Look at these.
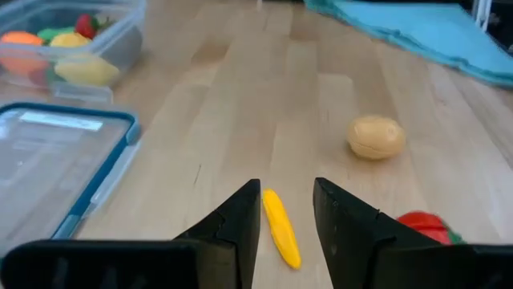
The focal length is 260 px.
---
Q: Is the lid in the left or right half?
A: left
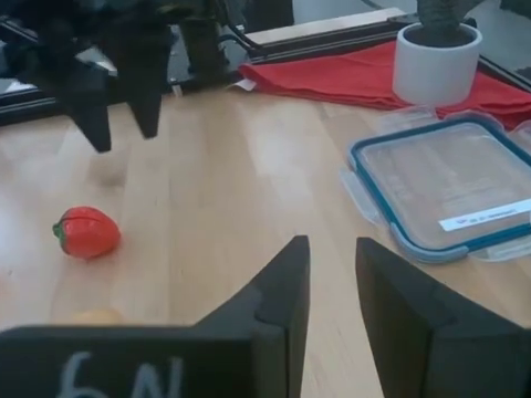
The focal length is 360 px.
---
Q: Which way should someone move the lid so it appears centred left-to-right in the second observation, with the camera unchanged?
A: left
